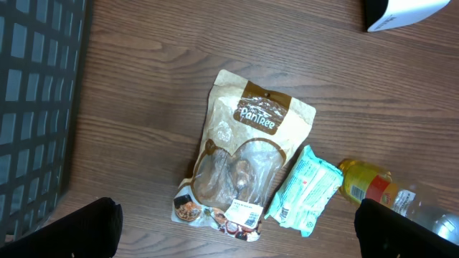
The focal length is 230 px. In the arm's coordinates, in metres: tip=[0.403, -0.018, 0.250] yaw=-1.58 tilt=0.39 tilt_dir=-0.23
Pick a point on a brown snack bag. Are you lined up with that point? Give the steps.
Brown snack bag: pixel (259, 120)
Where the gripper would land: (215, 141)
Gap right in the image ≈ 0.063 m
Gap up in the image ≈ 0.028 m
Image right, in the arm's axes = (cos(yaw), sin(yaw)) = (cos(-1.58), sin(-1.58)) = (-0.009, -1.000)
Image up, in the arm's axes = (-sin(yaw), cos(yaw)) = (1.000, -0.009)
Move = gap right × image right + gap up × image up = 0.063 × (-0.009, -1.000) + 0.028 × (1.000, -0.009) = (0.027, -0.063) m
Goal = tip + move = (0.403, -0.018) + (0.027, -0.063) = (0.430, -0.081) m
Length of the move = √(0.027² + (-0.063)²) = 0.069 m
Lined up (within 0.02 m)? 0.069 ≥ 0.02, so no
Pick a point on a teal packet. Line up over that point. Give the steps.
Teal packet: pixel (311, 185)
Where the gripper would land: (215, 141)
Gap right in the image ≈ 0.140 m
Gap up in the image ≈ -0.066 m
Image right, in the arm's axes = (cos(yaw), sin(yaw)) = (cos(-1.58), sin(-1.58)) = (-0.009, -1.000)
Image up, in the arm's axes = (-sin(yaw), cos(yaw)) = (1.000, -0.009)
Move = gap right × image right + gap up × image up = 0.140 × (-0.009, -1.000) + (-0.066) × (1.000, -0.009) = (-0.067, -0.139) m
Goal = tip + move = (0.403, -0.018) + (-0.067, -0.139) = (0.336, -0.157) m
Length of the move = √((-0.067)² + (-0.139)²) = 0.154 m
Lined up to begin with (within 0.02 m)? 0.154 ≥ 0.02, so no
